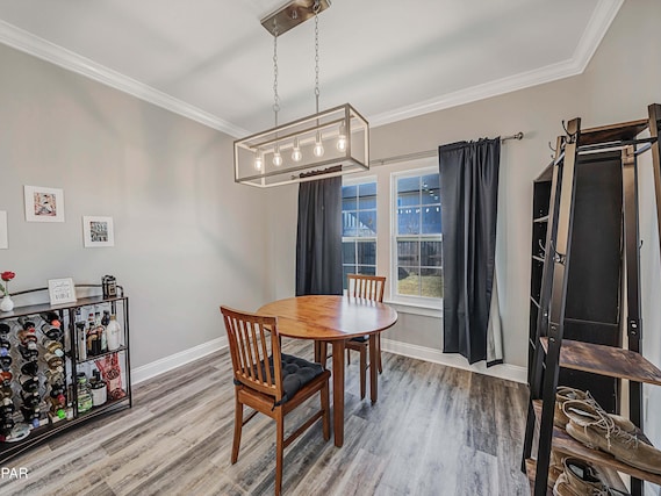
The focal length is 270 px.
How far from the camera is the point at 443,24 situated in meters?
1.99

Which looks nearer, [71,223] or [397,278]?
[71,223]

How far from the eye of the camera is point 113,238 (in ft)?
8.05

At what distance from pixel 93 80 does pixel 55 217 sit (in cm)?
126

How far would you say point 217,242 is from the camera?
3.45m

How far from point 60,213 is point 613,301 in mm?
4042

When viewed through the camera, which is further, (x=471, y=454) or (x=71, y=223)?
(x=71, y=223)

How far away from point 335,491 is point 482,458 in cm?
98

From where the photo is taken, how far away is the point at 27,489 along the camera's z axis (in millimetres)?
1464

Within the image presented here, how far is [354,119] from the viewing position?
1857mm

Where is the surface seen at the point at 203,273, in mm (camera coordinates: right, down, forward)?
(-1572, 314, 3281)

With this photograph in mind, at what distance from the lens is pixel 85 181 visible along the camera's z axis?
2271 mm

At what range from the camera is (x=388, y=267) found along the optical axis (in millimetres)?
3435

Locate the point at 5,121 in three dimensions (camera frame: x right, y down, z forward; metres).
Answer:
(-2.38, -0.92, 1.86)

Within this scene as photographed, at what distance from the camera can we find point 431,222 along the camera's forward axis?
3.23 meters

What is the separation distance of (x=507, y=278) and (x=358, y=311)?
5.26 feet

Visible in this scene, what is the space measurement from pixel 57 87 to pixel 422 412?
3.99 m

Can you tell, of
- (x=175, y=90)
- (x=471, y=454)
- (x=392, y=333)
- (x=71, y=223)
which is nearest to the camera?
(x=471, y=454)

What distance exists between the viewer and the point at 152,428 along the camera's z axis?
2.01 meters

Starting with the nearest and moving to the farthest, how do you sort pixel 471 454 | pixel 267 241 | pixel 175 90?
pixel 471 454
pixel 175 90
pixel 267 241

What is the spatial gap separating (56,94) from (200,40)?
128cm

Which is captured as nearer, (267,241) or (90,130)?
(90,130)

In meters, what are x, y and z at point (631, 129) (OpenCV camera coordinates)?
(1.37, -0.54, 1.33)
